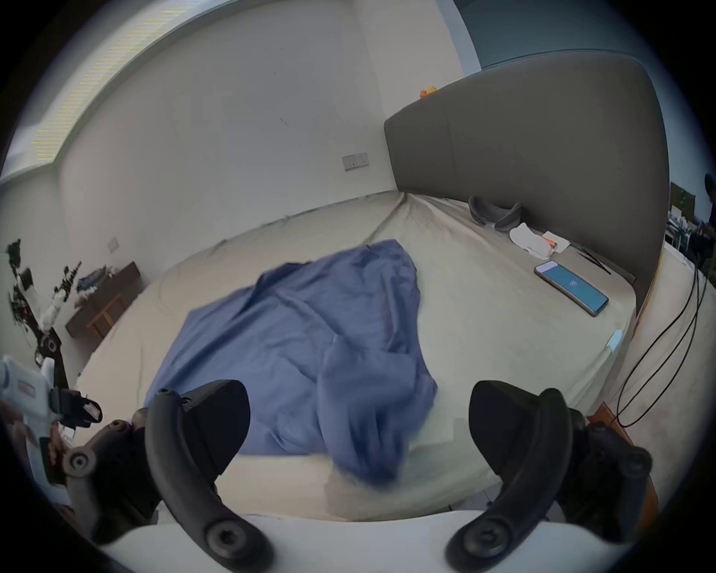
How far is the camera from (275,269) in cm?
50.9

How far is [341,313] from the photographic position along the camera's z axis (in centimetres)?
36.7

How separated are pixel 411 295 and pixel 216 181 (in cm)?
148.9

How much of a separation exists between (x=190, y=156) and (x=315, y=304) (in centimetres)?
151.9

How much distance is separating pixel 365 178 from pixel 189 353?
1422 millimetres

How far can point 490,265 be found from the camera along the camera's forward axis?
0.379 metres

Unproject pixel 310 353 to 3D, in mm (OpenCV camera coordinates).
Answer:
(-71, 99, 303)

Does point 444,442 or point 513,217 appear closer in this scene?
point 444,442

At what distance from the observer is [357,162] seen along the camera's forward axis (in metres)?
1.301

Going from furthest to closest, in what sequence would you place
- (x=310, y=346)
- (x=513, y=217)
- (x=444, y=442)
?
(x=513, y=217), (x=310, y=346), (x=444, y=442)

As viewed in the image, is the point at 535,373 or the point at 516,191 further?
the point at 516,191

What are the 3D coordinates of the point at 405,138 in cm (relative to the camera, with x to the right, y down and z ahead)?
(26.8, -83.4, 98.4)

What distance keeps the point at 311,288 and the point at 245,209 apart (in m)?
1.190

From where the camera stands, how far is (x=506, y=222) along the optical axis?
1.552 feet

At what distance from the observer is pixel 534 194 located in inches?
16.10

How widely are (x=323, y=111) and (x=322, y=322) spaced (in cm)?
142.6

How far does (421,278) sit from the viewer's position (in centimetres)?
39.9

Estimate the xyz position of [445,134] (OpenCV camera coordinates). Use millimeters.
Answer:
(352, -610, 660)

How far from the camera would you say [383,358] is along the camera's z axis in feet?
0.830

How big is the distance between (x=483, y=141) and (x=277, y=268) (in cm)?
73.9

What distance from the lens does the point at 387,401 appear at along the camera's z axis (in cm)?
20.3

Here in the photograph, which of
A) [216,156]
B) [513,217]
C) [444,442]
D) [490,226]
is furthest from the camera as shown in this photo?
[216,156]
